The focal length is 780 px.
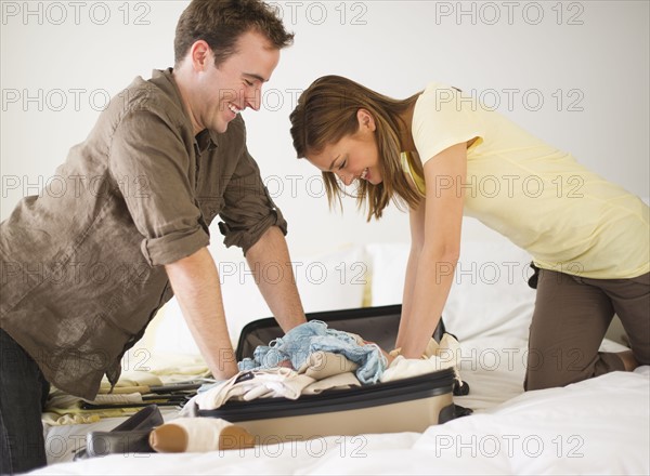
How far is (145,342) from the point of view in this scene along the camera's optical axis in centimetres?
277

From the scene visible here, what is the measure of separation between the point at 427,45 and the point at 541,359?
57.4 inches

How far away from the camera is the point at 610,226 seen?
190 centimetres

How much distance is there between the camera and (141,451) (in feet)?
4.34

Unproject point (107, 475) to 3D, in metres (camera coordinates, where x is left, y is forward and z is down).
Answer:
(0.32, 1.16, 0.36)

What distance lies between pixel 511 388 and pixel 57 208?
48.0 inches

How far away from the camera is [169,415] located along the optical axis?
1827 millimetres

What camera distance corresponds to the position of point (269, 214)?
2.01 m

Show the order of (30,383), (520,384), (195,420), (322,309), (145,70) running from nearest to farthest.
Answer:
(195,420) < (30,383) < (520,384) < (322,309) < (145,70)

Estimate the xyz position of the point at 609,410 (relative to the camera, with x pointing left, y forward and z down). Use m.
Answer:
(-0.54, 1.47, 0.33)

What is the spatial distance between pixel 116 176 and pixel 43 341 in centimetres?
40

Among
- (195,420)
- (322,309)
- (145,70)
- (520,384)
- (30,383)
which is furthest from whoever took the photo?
(145,70)

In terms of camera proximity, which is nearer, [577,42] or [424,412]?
[424,412]

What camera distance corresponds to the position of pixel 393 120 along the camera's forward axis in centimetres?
181

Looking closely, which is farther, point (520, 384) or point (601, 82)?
point (601, 82)

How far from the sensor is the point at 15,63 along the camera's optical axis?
3.11 metres

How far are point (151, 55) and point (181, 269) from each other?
1836 mm

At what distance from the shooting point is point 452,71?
3.01 metres

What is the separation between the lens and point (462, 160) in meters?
1.70

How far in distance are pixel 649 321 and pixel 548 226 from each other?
1.21 ft

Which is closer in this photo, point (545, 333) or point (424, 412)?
point (424, 412)

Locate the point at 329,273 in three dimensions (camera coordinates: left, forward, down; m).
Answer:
(-0.02, 2.71, 0.12)

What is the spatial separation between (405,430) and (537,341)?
2.58 feet
